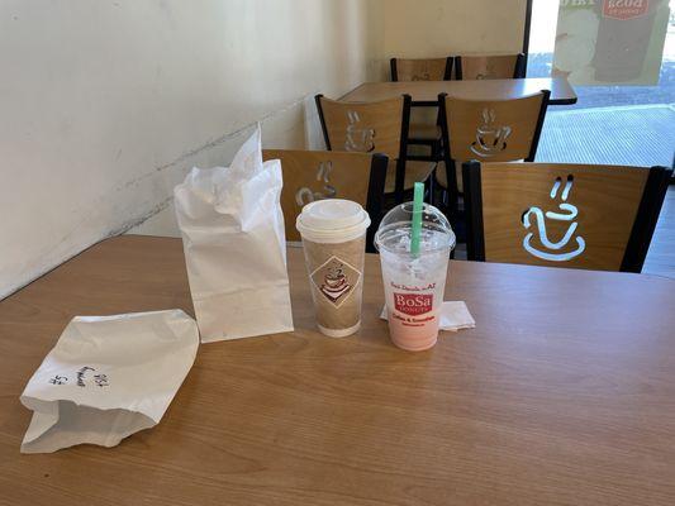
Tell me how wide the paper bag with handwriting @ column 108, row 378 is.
14.8 centimeters.
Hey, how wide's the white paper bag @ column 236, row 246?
12.3 centimeters.
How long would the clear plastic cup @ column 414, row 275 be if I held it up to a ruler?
18.0 centimeters.
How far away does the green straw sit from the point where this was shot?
79.2 centimeters.
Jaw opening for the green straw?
0.9 centimeters.
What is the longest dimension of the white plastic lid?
8.8 centimeters.
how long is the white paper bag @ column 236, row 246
23.9 centimeters.
